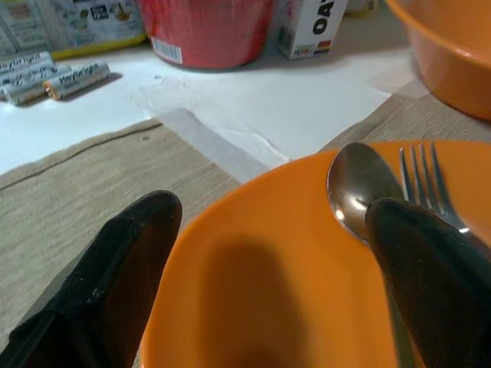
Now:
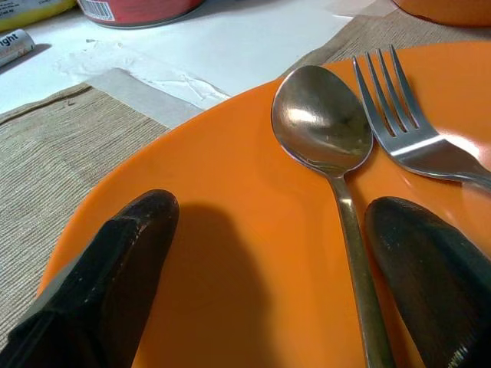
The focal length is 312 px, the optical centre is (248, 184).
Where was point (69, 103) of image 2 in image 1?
[143, 138]
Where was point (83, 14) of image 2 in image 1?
[152, 51]
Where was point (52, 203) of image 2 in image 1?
hidden
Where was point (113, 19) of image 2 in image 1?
[180, 61]
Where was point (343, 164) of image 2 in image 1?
hidden
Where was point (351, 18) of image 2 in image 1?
[389, 95]
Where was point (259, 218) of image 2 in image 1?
[313, 274]
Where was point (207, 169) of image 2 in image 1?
[272, 225]
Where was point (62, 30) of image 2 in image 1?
[132, 62]
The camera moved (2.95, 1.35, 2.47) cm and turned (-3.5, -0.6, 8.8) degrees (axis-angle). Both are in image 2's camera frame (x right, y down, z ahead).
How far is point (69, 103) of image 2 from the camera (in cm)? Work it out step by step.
Same point in image 1: (143, 138)
Lens distortion: small
Corrected for the turn = (143, 138) rotated by (3.5, 0.6, -8.8) degrees = (138, 135)
Parallax in x = 138 − 69 = 69 px
Pixels from centre = 138 − 248 = -110 px
Depth = (focal length × move right − pixels from centre × move ahead) ÷ parallax = (312 × 2.95 − (-110) × 2.47) ÷ 69 = (920.4 − (-271.7)) ÷ 69 = 1192.1 ÷ 69 = 17.3 cm
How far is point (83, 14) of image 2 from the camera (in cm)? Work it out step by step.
Same point in image 1: (152, 51)
Lens distortion: small
Corrected for the turn = (152, 51) rotated by (3.5, 0.6, -8.8) degrees = (132, 45)
Parallax in x = 132 − 83 = 49 px
Pixels from centre = 132 − 248 = -116 px
Depth = (focal length × move right − pixels from centre × move ahead) ÷ parallax = (312 × 2.95 − (-116) × 2.47) ÷ 49 = (920.4 − (-286.52)) ÷ 49 = 1206.92 ÷ 49 = 24.6 cm
